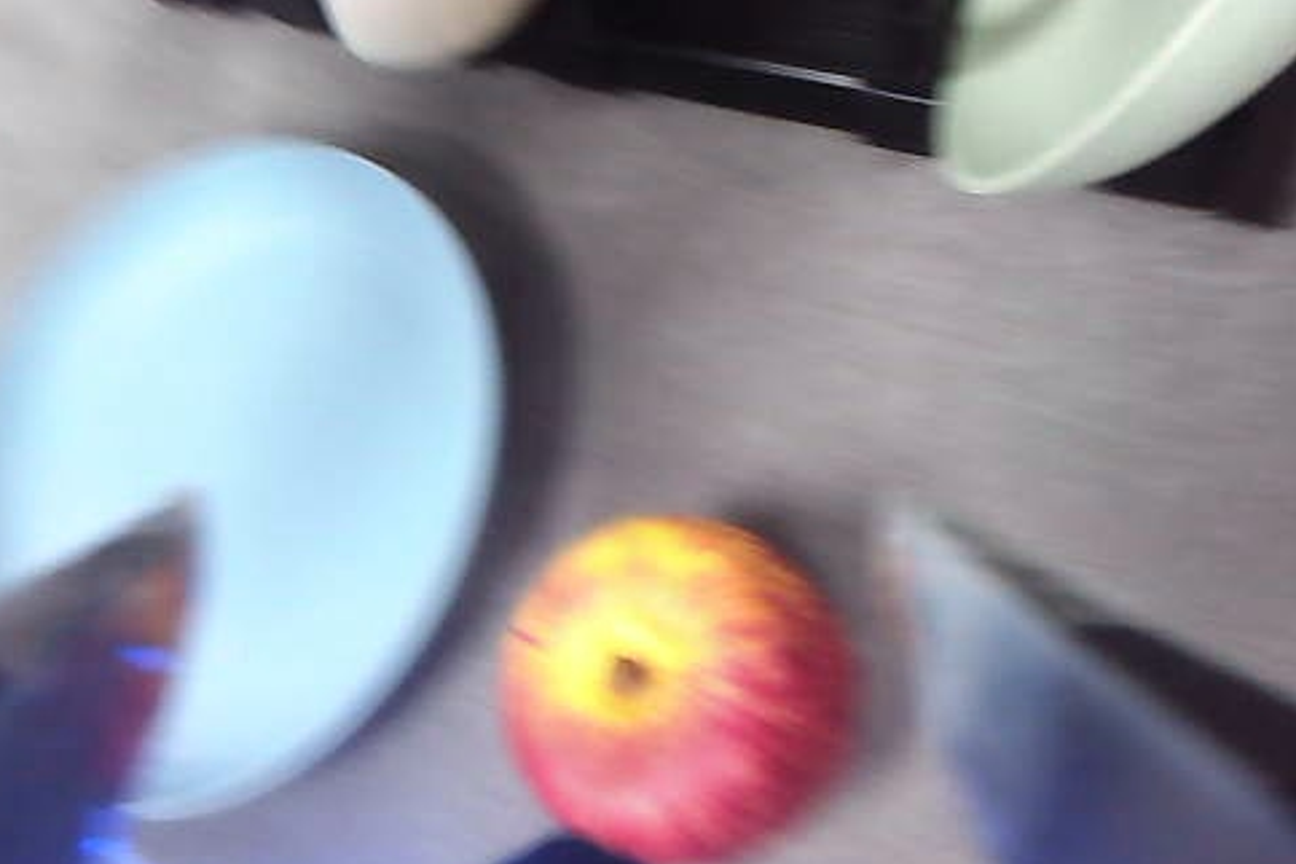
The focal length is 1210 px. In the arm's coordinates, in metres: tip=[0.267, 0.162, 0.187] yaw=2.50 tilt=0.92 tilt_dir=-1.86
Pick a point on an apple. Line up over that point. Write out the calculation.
Apple: at (677, 690)
Spot straight below the gripper: (807, 697)
Error right in the image ≈ -0.023 m
Error up in the image ≈ 0.001 m
Image right, in the arm's axes = (cos(yaw), sin(yaw)) = (cos(2.50), sin(2.50)) = (-0.801, 0.598)
Image up, in the arm's axes = (-sin(yaw), cos(yaw)) = (-0.598, -0.801)
Move = error right × image right + error up × image up = -0.023 × (-0.801, 0.598) + 0.001 × (-0.598, -0.801) = (0.018, -0.015) m
Target = tip + move = (0.267, 0.162) + (0.018, -0.015) = (0.285, 0.147) m
Length of the move = √(0.018² + (-0.015)²) = 0.023 m
Lined up to begin with (within 0.02 m)? 0.023 ≥ 0.02, so no
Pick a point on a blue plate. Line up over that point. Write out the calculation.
Blue plate: at (218, 460)
Spot straight below the gripper: (807, 697)
Error right in the image ≈ -0.187 m
Error up in the image ≈ 0.087 m
Image right, in the arm's axes = (cos(yaw), sin(yaw)) = (cos(2.50), sin(2.50)) = (-0.801, 0.598)
Image up, in the arm's axes = (-sin(yaw), cos(yaw)) = (-0.598, -0.801)
Move = error right × image right + error up × image up = -0.187 × (-0.801, 0.598) + 0.087 × (-0.598, -0.801) = (0.098, -0.182) m
Target = tip + move = (0.267, 0.162) + (0.098, -0.182) = (0.365, -0.020) m
Length of the move = √(0.098² + (-0.182)²) = 0.207 m
Lined up to begin with (within 0.02 m)? 0.207 ≥ 0.02, so no
